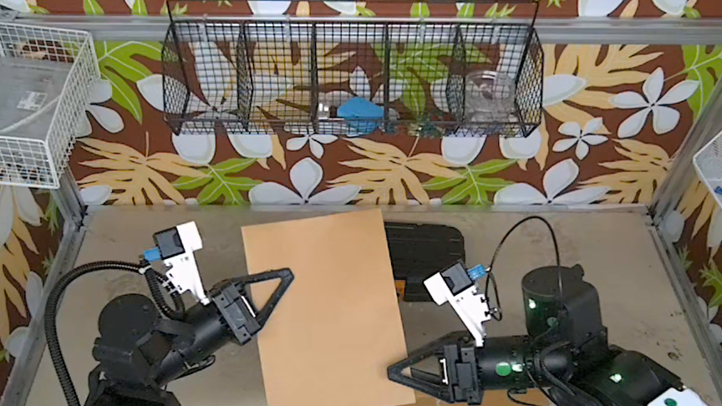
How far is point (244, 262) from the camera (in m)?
0.707
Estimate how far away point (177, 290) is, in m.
0.674
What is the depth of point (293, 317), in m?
0.722
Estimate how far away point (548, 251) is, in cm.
117.7
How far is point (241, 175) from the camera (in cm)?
121.2
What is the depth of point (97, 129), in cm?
112.7
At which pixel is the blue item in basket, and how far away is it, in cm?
(365, 116), 95.4 cm
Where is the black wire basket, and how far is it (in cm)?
(244, 66), 98.6 cm
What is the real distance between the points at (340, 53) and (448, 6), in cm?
17.8
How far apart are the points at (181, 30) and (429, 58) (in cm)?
38.5
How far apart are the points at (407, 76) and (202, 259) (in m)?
0.521
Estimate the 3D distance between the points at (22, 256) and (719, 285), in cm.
124.2
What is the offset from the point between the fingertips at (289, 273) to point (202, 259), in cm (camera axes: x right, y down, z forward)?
-9.3, -1.6, -4.4
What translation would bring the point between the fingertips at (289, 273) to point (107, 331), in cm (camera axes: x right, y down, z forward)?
-16.1, 5.4, -14.1
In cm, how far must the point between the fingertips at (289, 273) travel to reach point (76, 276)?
23.0
